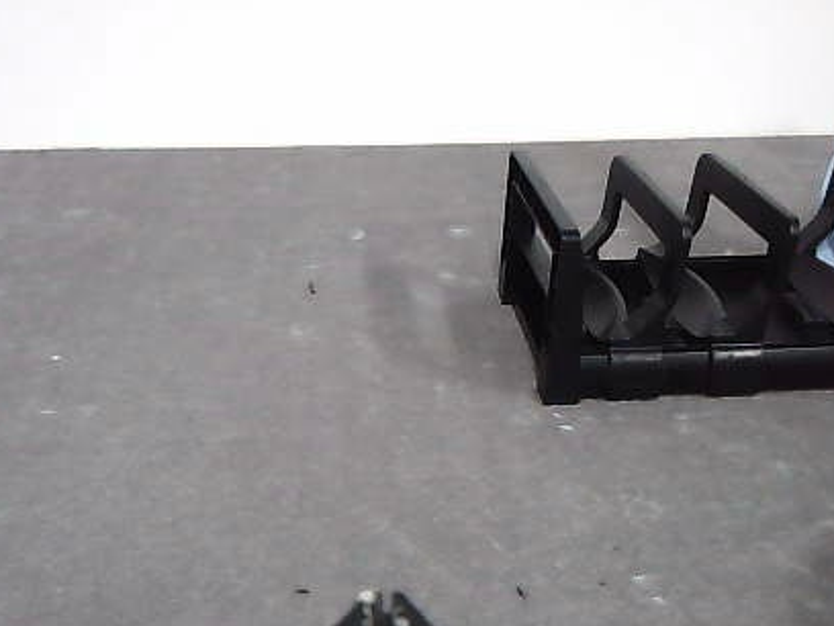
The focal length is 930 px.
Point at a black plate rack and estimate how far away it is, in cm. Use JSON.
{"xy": [665, 322], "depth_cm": 43.3}
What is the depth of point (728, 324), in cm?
43.7
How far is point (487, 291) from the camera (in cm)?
50.9
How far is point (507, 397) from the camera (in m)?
0.412
